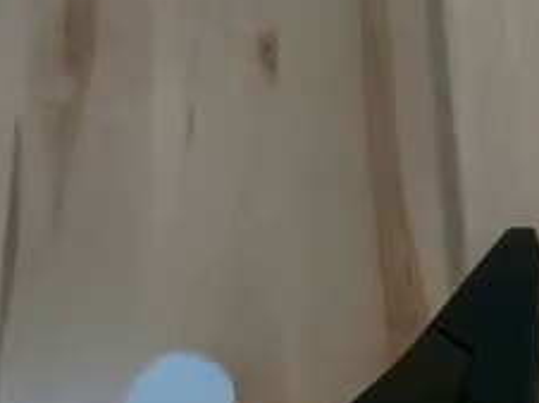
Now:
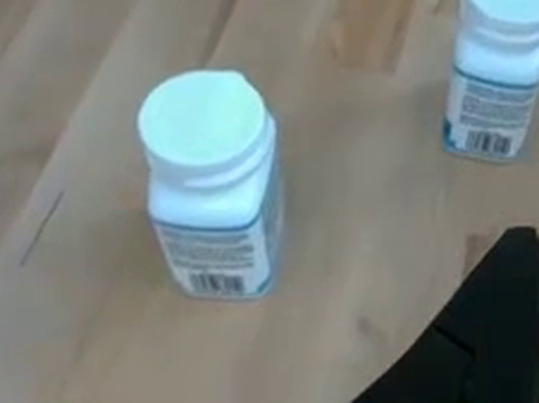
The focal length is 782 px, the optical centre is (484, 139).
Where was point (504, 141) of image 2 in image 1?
out of view
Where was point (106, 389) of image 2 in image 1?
out of view
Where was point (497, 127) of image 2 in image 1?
out of view
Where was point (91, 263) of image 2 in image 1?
out of view
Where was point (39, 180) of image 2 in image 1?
out of view
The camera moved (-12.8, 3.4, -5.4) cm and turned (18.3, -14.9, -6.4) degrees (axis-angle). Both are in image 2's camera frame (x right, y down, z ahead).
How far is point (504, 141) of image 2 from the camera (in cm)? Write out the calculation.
In image 1: out of view, so can't triangulate
Depth ≈ 34.3 cm
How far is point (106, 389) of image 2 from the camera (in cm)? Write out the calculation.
In image 1: out of view, so can't triangulate
Depth ≈ 27.2 cm
